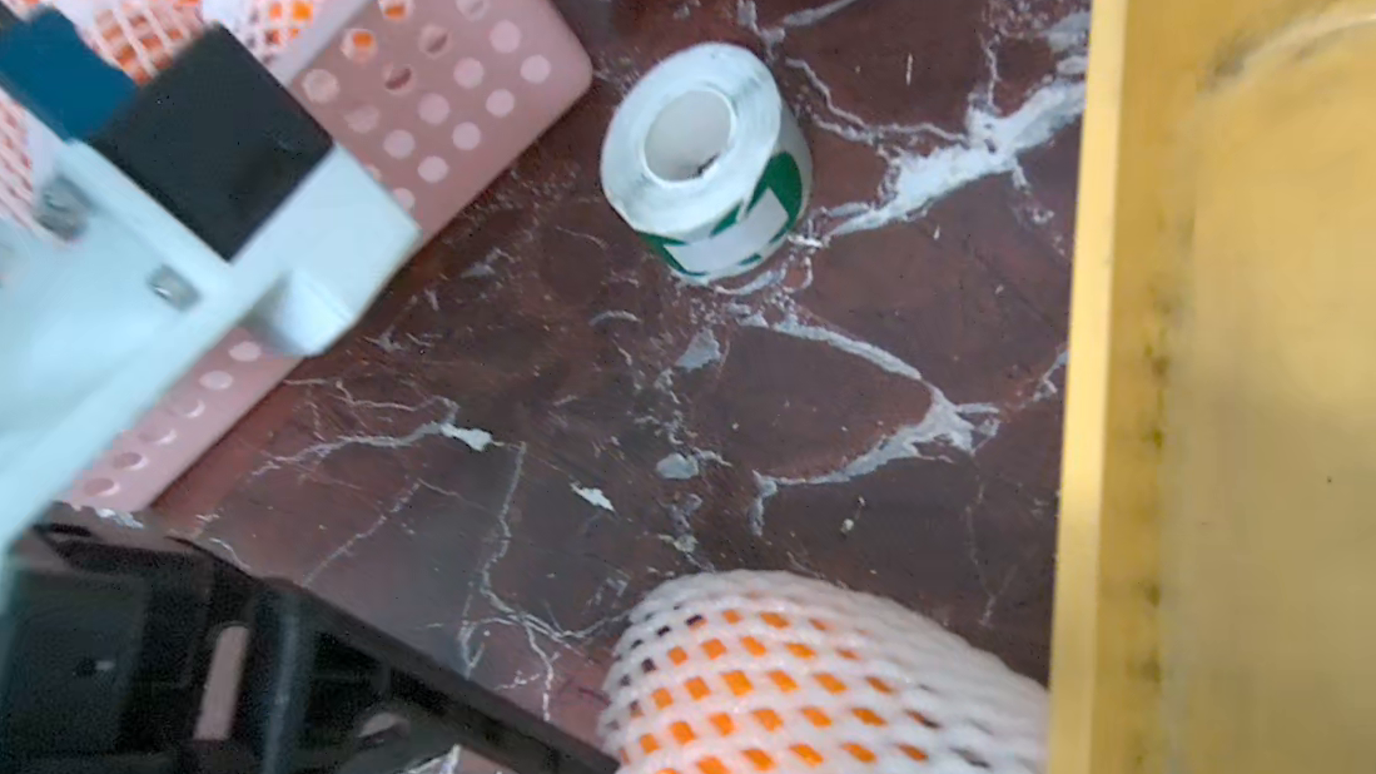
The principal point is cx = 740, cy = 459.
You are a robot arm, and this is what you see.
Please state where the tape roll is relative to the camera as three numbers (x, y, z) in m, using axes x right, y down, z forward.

(-0.007, -0.073, 0.229)

